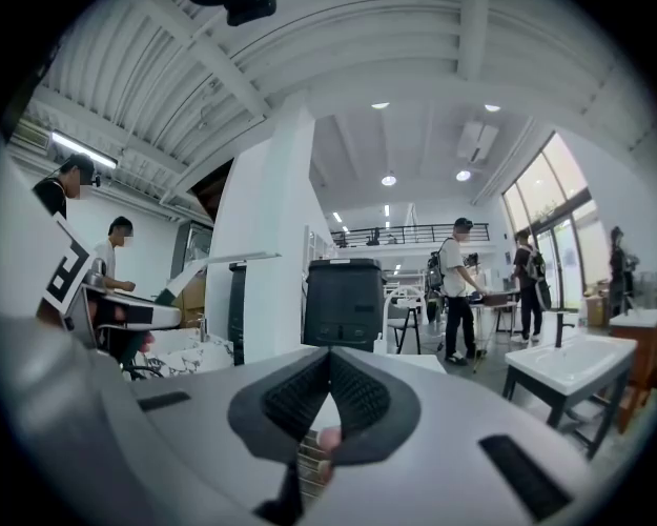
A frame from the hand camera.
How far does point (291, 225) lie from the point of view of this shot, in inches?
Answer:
33.2
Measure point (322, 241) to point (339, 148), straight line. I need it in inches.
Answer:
131.8
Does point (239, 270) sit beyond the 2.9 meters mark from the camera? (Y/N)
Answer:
N
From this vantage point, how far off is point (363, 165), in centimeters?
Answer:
483.5
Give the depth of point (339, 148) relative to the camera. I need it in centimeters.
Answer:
435.9
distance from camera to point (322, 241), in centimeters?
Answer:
323.6
